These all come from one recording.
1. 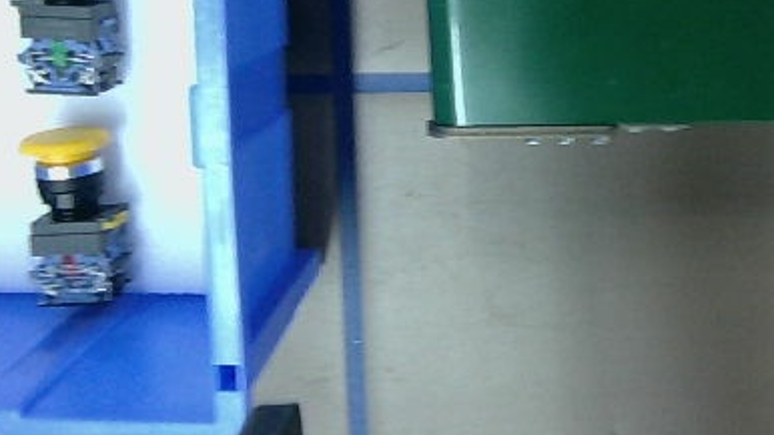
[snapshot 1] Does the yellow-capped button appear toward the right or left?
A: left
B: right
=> A
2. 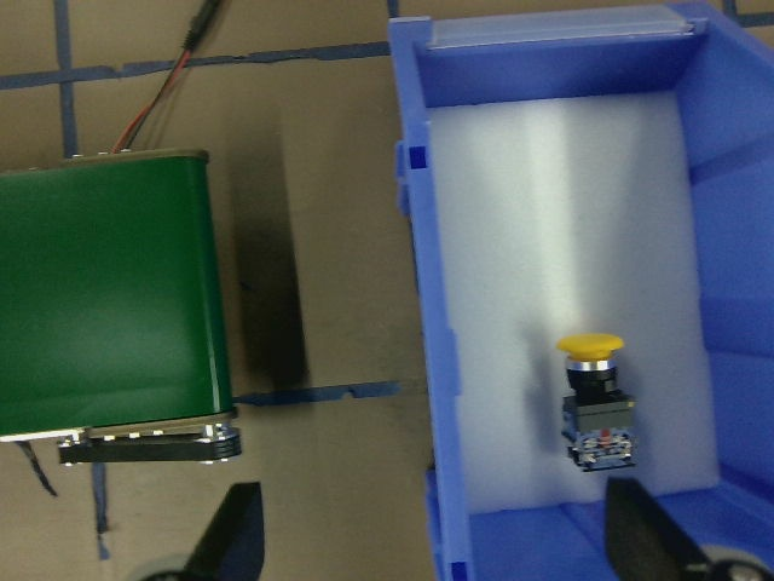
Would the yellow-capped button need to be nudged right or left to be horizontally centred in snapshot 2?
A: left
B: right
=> A
